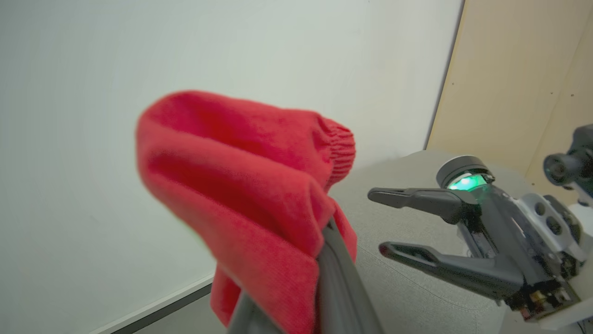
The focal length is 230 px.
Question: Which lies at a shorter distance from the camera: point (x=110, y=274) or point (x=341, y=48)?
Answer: Point (x=110, y=274)

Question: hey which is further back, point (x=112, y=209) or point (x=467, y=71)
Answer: Point (x=467, y=71)

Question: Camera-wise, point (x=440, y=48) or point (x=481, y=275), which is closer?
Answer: Point (x=481, y=275)

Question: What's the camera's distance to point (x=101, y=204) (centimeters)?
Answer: Approx. 47.4 centimeters

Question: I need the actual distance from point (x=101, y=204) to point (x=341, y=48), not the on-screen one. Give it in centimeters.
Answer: Approx. 82.5 centimeters

